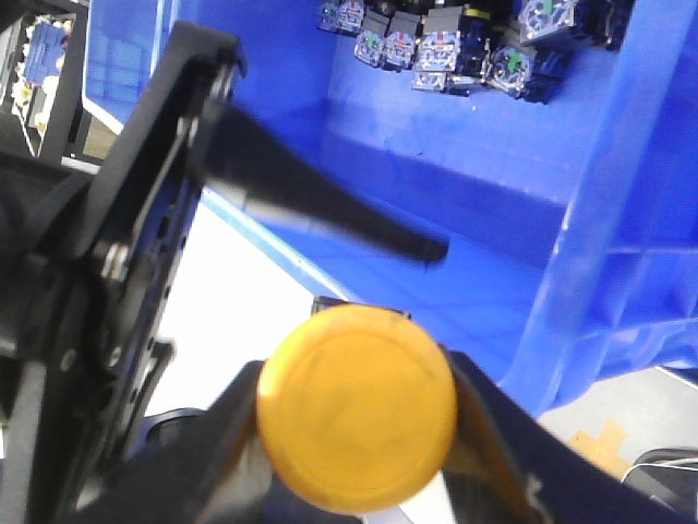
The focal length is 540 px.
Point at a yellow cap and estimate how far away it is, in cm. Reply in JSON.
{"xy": [357, 390], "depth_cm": 9.7}
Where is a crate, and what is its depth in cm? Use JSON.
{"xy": [525, 195], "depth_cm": 35.6}
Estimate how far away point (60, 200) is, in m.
0.13
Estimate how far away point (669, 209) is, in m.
0.16
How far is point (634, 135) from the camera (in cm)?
13.6
